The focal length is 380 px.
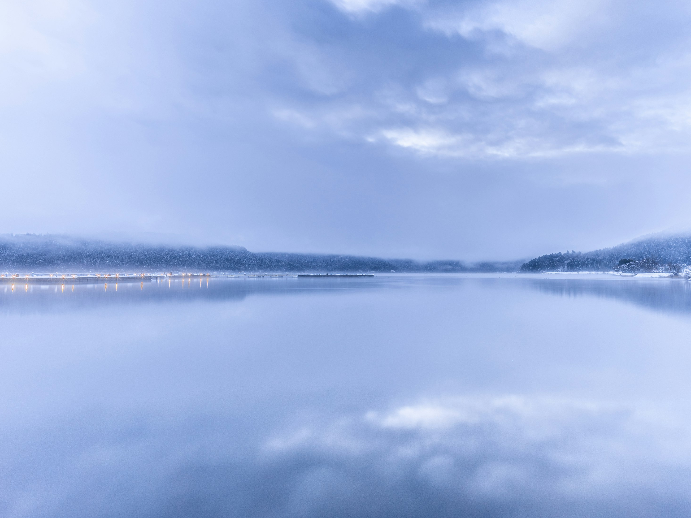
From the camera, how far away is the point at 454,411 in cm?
679

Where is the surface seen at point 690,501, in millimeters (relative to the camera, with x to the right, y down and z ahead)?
(3739, 2630, 3948)

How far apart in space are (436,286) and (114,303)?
47.2m

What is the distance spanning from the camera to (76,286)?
5959 cm

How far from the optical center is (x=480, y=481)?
4.55 m

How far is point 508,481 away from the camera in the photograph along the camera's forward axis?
4.52 meters

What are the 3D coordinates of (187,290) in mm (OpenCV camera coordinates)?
(-19485, 3834, 50246)

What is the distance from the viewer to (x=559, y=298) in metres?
31.9

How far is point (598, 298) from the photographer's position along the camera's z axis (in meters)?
31.4

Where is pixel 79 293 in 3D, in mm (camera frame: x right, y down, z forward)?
(-26840, 3457, 41807)

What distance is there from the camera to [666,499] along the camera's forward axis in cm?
400

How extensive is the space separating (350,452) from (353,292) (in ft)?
127

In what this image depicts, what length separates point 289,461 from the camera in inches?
206

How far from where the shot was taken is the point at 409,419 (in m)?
6.53
